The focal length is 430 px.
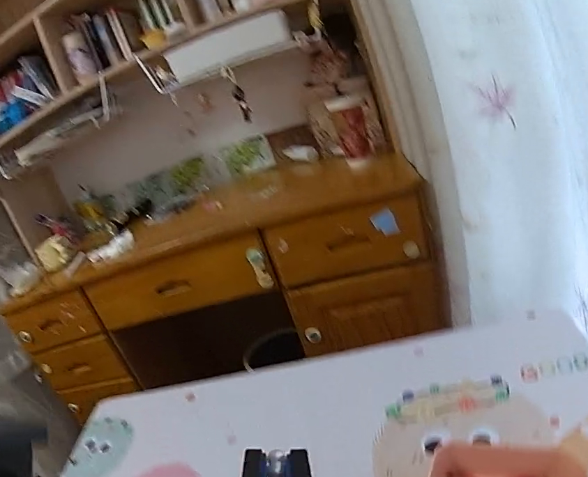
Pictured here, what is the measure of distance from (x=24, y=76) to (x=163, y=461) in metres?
1.323

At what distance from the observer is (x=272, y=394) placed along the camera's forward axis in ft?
1.568

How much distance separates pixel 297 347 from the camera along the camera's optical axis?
1.317m

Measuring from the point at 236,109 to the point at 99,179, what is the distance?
0.561 meters

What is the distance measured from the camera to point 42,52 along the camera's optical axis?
117.5 centimetres

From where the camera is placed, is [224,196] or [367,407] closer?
[367,407]

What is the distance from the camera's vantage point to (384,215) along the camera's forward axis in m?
0.869

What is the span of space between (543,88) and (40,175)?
1.520m

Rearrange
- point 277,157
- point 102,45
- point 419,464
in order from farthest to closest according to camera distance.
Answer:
point 277,157
point 102,45
point 419,464

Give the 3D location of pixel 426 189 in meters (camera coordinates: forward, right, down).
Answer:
(0.852, 0.270, -0.111)

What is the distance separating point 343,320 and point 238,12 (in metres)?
0.805

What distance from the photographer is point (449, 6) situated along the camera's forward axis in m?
0.421

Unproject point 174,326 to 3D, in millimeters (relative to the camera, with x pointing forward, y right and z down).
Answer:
(1319, -386, 275)

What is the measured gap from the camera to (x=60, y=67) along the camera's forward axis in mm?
1031

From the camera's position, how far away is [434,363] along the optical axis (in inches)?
17.48

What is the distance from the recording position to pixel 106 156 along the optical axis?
4.644 ft

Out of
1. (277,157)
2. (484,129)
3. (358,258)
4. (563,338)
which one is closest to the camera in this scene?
(563,338)

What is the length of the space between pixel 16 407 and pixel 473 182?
139.8 cm

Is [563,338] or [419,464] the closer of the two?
[419,464]

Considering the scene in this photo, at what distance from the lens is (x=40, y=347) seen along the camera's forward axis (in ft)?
3.558

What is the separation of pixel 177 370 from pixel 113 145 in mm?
820

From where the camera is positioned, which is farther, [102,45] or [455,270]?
[102,45]

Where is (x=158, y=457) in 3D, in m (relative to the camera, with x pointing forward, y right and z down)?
(0.427, -0.158, 0.247)
